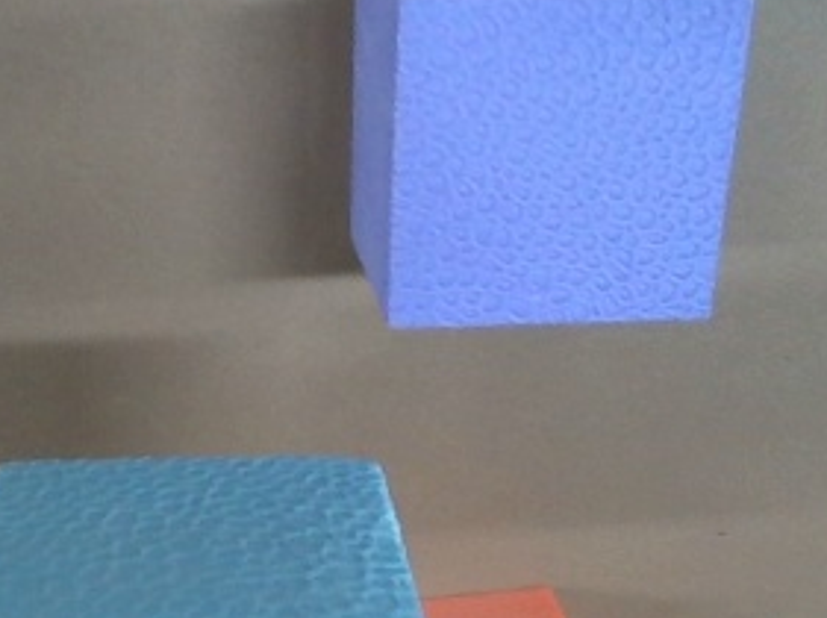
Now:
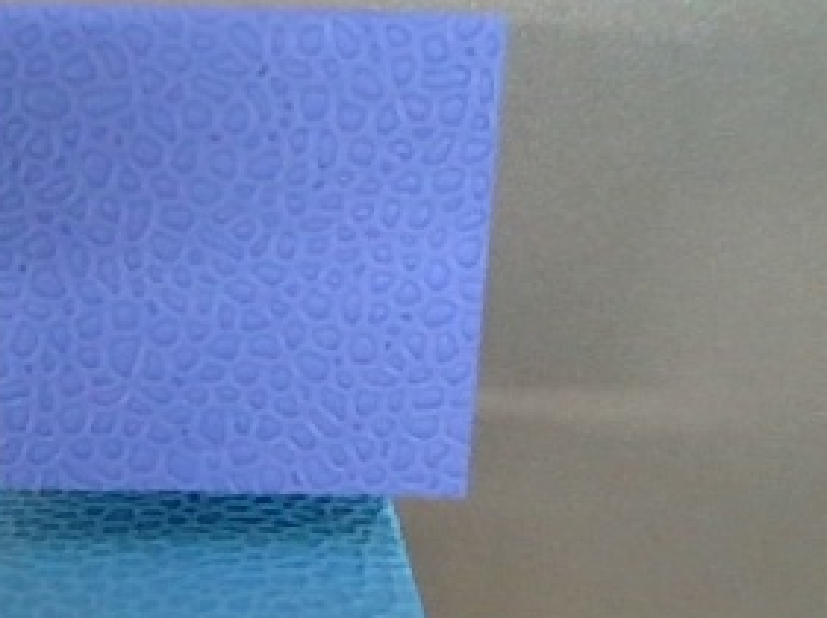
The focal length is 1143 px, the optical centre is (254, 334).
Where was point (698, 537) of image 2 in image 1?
[822, 354]
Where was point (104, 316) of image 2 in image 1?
[479, 205]
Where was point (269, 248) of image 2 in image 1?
[592, 153]
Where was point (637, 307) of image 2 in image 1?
[782, 181]
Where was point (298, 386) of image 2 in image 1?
[606, 247]
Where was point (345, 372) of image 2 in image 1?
[639, 235]
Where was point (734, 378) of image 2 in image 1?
out of view
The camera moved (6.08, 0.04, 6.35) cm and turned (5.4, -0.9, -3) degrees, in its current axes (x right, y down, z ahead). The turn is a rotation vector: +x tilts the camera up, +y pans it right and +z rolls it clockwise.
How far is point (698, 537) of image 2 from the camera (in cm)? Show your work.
In image 1: (822, 354)
Lens distortion: small
Without the rotation = (822, 354) rotated by (-5.4, 0.9, 3) degrees = (844, 494)
Shift in x = 844 − 698 = 146 px
Pixels from centre = 844 − 254 = 590 px
Depth = (focal length × move right − pixels from centre × move ahead) ÷ shift = (1143 × 6.08 − 590 × 6.35) ÷ 146 = (6949.44 − 3746.5) ÷ 146 = 3202.94 ÷ 146 = 21.9 cm
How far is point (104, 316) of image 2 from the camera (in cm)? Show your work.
In image 1: (479, 205)
Lens distortion: small
Without the rotation = (479, 205) rotated by (-5.4, 0.9, 3) degrees = (500, 325)
Shift in x = 500 − 104 = 396 px
Pixels from centre = 500 − 254 = 246 px
Depth = (focal length × move right − pixels from centre × move ahead) ÷ shift = (1143 × 6.08 − 246 × 6.35) ÷ 396 = (6949.44 − 1562.1) ÷ 396 = 5387.34 ÷ 396 = 13.6 cm
